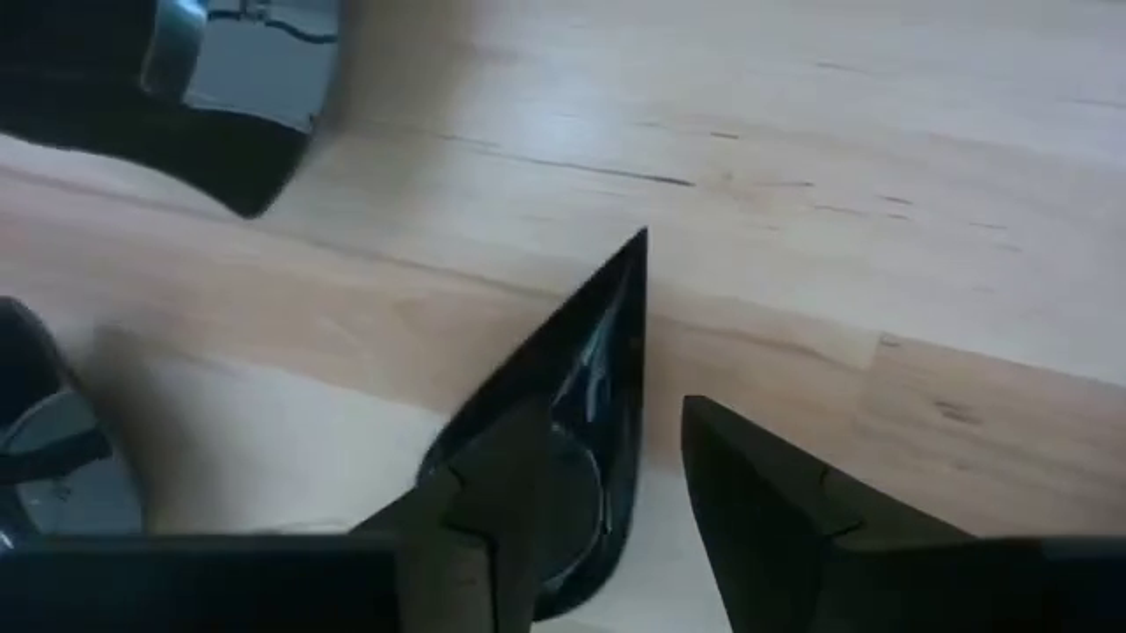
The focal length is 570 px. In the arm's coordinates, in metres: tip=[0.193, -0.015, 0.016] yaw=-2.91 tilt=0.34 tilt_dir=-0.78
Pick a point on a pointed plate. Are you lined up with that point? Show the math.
Pointed plate: pixel (590, 352)
Going straight down, the gripper lands at: (623, 400)
Error right in the picture: about -0.007 m
Error up in the picture: about 0.011 m
Picture right, in the arm's axes = (cos(yaw), sin(yaw)) = (cos(-2.91), sin(-2.91)) = (-0.973, -0.230)
Picture up, in the arm's axes = (-sin(yaw), cos(yaw)) = (0.230, -0.973)
Move = error right * picture right + error up * picture up = -0.007 * (-0.973, -0.230) + 0.011 * (0.230, -0.973) = (0.009, -0.009) m
Target = tip + move = (0.193, -0.015) + (0.009, -0.009) = (0.202, -0.024) m
Distance to move = sqrt(0.009^2 + (-0.009)^2) = 0.013 m
Lined up (within 0.02 m)? 0.013 < 0.02, so yes
